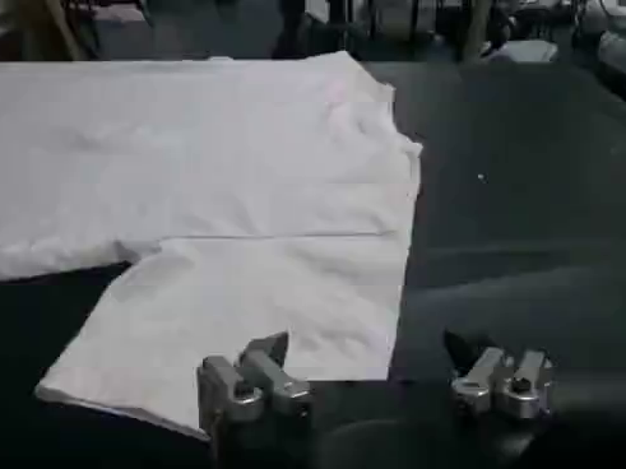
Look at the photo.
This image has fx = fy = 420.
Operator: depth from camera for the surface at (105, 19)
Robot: 4.286 metres
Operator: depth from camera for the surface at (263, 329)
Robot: 0.257 metres
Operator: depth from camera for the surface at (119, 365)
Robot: 0.242 metres
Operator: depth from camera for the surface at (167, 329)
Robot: 0.261 metres
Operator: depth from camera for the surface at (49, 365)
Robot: 0.251 metres
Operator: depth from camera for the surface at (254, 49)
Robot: 3.654 metres
